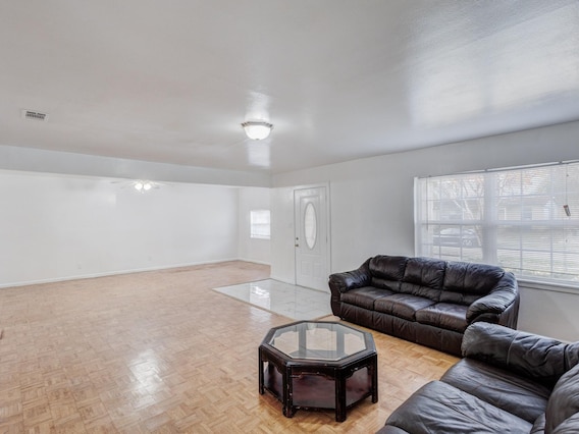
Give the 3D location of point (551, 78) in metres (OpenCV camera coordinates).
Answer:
(1.85, -0.97, 2.16)

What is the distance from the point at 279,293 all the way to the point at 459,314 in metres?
3.28

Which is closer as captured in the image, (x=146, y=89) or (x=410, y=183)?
(x=146, y=89)

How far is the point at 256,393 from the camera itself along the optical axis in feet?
8.27

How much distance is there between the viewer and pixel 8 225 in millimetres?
6361

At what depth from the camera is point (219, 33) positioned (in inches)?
62.6

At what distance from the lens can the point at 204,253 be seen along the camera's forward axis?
944 centimetres

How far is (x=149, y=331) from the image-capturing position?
3973 millimetres

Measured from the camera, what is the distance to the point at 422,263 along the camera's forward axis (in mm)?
4047

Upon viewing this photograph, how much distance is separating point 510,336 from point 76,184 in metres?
8.28

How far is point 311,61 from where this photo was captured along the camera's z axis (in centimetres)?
189

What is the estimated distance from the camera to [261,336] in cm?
376

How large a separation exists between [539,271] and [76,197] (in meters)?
8.59

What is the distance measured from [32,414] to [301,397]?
198 cm

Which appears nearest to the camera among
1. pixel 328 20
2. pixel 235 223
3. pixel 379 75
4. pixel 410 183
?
pixel 328 20

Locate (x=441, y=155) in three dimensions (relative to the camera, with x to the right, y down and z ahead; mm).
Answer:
(2064, -835, 4175)

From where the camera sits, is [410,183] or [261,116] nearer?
[261,116]

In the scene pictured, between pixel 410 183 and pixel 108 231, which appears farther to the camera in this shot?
pixel 108 231

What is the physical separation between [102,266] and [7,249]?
5.85 ft

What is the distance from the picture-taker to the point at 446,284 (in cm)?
373

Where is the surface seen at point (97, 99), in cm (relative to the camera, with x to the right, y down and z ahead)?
(-152, -93, 248)

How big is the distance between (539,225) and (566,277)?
593mm

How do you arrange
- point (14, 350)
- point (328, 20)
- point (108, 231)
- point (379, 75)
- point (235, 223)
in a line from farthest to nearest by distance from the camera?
point (235, 223)
point (108, 231)
point (14, 350)
point (379, 75)
point (328, 20)
